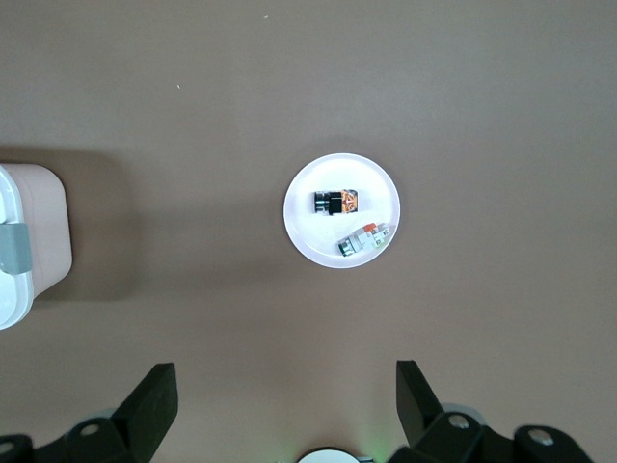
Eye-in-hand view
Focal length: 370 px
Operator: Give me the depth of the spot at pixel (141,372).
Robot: Approx. 682 mm
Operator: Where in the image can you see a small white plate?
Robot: (311,231)
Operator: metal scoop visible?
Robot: No
